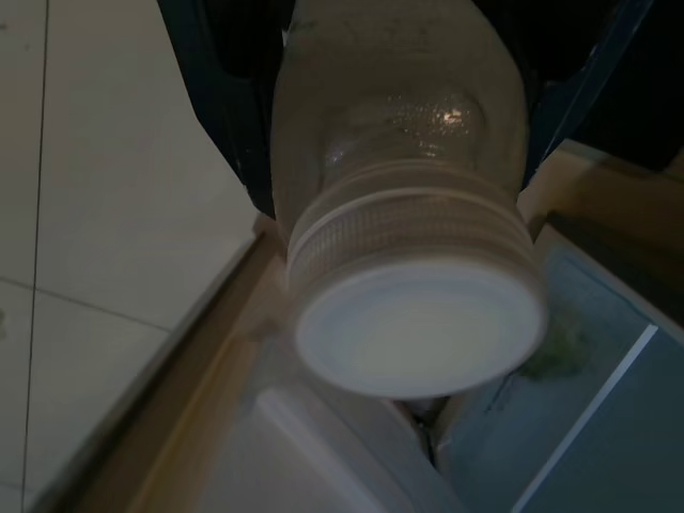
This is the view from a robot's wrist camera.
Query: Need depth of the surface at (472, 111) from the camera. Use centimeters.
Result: 7 cm from the camera.
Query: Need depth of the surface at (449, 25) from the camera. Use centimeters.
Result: 7 cm from the camera.
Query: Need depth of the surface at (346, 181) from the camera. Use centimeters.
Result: 6 cm from the camera.
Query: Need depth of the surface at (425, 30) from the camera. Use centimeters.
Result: 7 cm from the camera.
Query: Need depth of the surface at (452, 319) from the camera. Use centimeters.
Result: 7 cm from the camera.
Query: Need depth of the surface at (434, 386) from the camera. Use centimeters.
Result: 8 cm from the camera.
